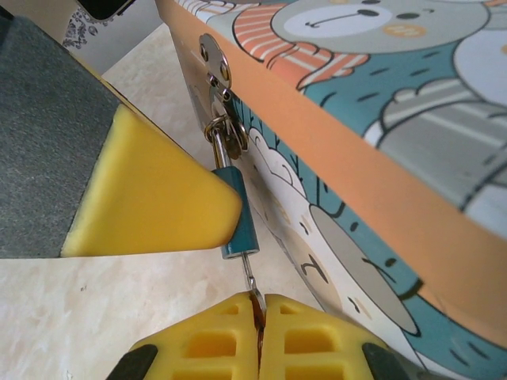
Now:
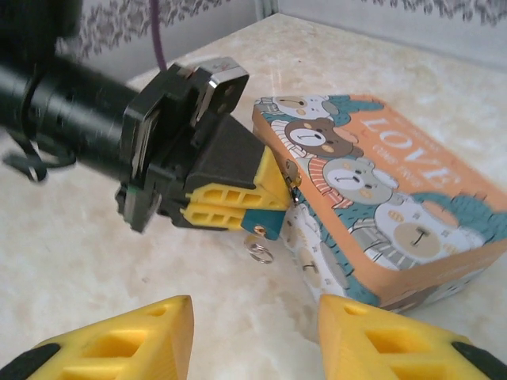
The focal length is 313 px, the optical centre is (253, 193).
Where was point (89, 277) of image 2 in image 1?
[39, 287]
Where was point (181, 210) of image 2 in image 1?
out of view
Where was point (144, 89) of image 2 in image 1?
out of view
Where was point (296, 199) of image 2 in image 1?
moved
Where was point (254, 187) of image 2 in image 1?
moved
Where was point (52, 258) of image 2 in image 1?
[19, 266]
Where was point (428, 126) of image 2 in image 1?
out of view
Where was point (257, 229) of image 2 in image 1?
moved
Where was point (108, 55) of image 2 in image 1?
[104, 35]
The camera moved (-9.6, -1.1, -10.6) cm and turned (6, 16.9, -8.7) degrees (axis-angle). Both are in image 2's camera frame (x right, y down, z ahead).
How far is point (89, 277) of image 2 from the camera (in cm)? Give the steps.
In image 1: (39, 287)
Lens distortion: small
With the camera's turn undone = (39, 287) rotated by (-6, -16.9, 8.7) degrees = (-173, 307)
Disparity in x = -173 - 89 = -262 px
Pixels from centre = -173 - 253 = -426 px
Depth = (focal length × move right - pixels from centre × move ahead) / disparity = (313 × (-9.6) - (-426) × (-10.6)) / (-262) = (-3004.8 - 4515.6) / (-262) = -7520.4 / (-262) = 28.7 cm
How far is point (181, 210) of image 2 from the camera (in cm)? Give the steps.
In image 1: out of view, so can't triangulate
Depth by eye ≈ 18.9 cm
